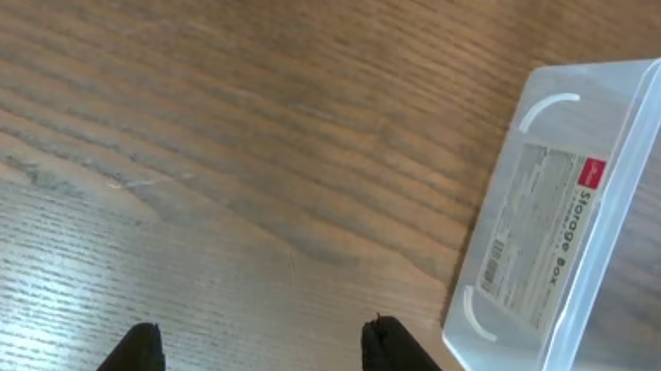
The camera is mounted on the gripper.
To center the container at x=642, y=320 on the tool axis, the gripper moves 219mm right and 176mm down.
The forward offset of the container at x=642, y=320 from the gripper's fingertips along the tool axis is 194mm.
